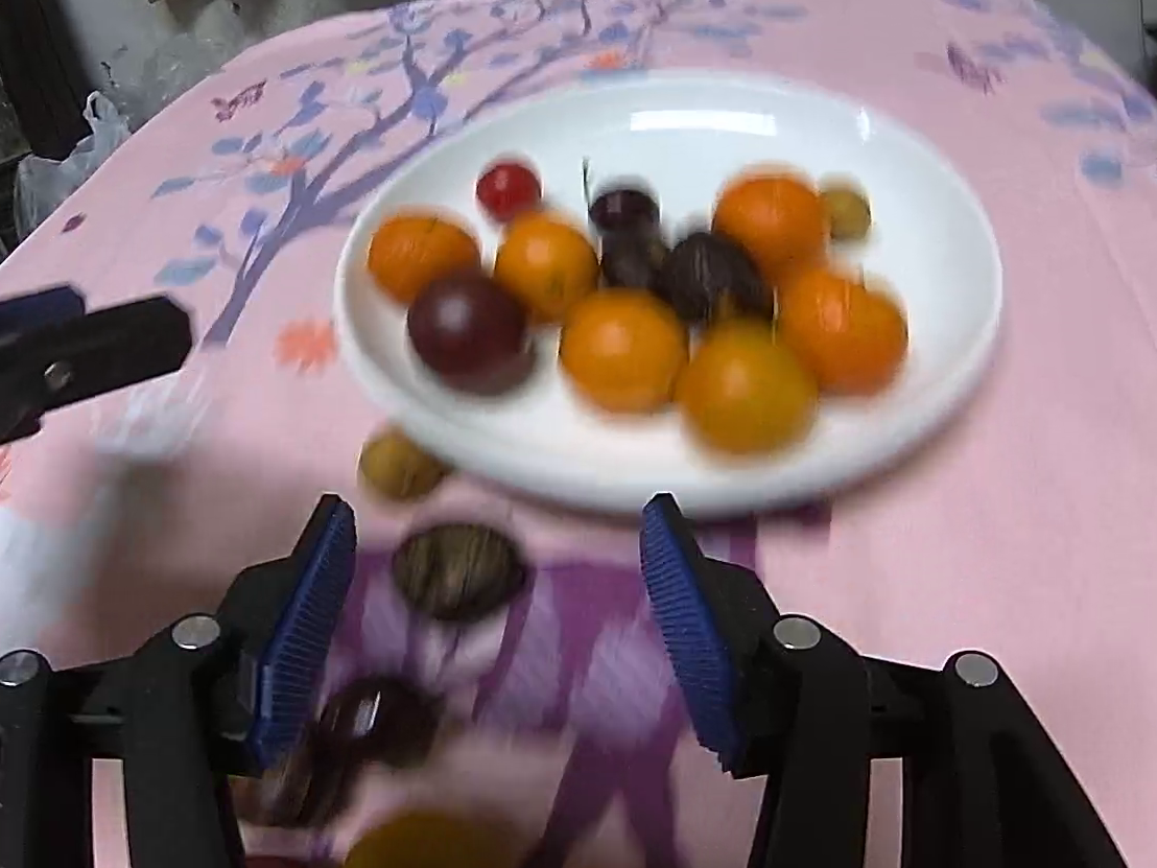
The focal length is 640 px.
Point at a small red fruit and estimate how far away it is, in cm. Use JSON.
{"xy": [508, 189], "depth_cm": 27.3}
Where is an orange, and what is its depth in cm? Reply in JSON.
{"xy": [748, 388], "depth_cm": 15.9}
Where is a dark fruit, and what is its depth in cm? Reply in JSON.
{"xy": [461, 570], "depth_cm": 16.2}
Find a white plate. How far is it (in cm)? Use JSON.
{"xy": [758, 116], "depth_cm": 29.1}
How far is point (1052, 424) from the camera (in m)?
0.152
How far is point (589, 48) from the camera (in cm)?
43.2
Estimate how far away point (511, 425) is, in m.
0.207
